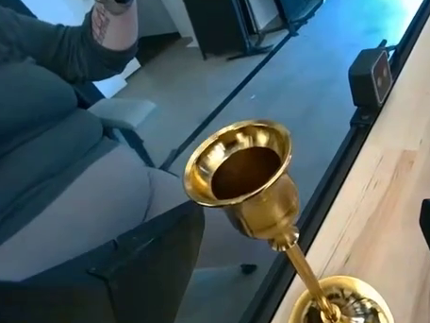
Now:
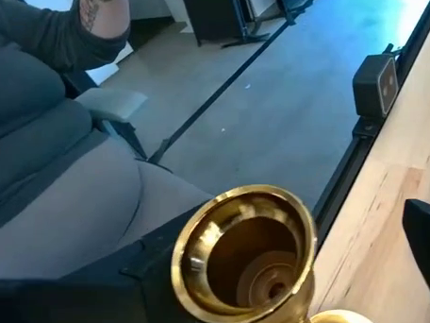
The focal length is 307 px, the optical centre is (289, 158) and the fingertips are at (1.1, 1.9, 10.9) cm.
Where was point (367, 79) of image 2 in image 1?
[361, 71]
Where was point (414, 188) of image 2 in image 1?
[408, 167]
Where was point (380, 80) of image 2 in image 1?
[374, 71]
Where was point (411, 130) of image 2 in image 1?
[405, 118]
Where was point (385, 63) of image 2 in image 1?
[378, 56]
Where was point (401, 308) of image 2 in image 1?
[397, 272]
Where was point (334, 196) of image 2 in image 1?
[333, 179]
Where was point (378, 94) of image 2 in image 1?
[373, 85]
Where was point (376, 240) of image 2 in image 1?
[373, 214]
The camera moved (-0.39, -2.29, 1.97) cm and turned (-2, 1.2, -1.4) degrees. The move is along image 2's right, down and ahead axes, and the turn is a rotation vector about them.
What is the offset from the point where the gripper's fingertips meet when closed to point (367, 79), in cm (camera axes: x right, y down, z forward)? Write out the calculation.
In image 1: (361, 71)
Lens distortion: small
Corrected for the turn = (361, 71) rotated by (2, -1.2, 1.4) degrees = (357, 61)
Disparity in y = 61 - 79 = -18 px
Pixels from centre = 61 - 158 = -97 px
Depth = (focal length · move down - pixels from centre · move ahead) / disparity = (307 · (-2.29) - (-97) · 1.97) / (-18) = (-703.03 - (-191.09)) / (-18) = -511.94 / (-18) = 28.4 cm
Right of the camera = (x - centre x) · depth / focal length = (367 - 289) · 28.4 / 307 = 7.2 cm
Down from the camera = (y - centre y) · depth / focal length = (79 - 158) · 28.4 / 307 = -7.3 cm
From the fingertips = (right, down, depth) - fingertips = (7.2, -7.3, 28.4) - (1.1, 1.9, 10.9) = (6.1, -9.2, 17.5) cm
If I closed now, would that point be between the fingertips? no
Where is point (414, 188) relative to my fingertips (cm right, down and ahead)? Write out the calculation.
In image 1: (408, 167)
Lens distortion: small
Corrected for the turn = (408, 167) rotated by (2, -1.2, 1.4) degrees = (400, 159)
Disparity in y = 159 - 188 = -29 px
Pixels from centre = 159 - 158 = 1 px
Depth = (focal length · move down - pixels from centre · move ahead) / disparity = (307 · (-2.29) - 1 · 1.97) / (-29) = (-703.03 - 1.97) / (-29) = -705 / (-29) = 24.3 cm
Right of the camera = (x - centre x) · depth / focal length = (414 - 289) · 24.3 / 307 = 9.9 cm
Down from the camera = (y - centre y) · depth / focal length = (188 - 158) · 24.3 / 307 = 2.4 cm
From the fingertips = (right, down, depth) - fingertips = (9.9, 2.4, 24.3) - (1.1, 1.9, 10.9) = (8.8, 0.5, 13.4) cm
If I closed now, would that point be between the fingertips? no
